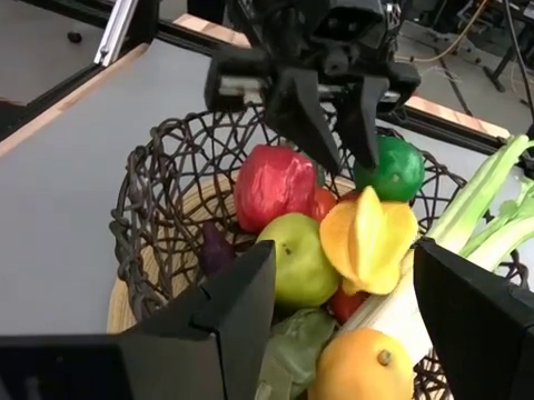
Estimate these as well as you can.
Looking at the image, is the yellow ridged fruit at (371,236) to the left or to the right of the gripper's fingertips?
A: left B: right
B
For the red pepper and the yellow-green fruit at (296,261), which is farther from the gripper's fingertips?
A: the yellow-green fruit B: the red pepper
B
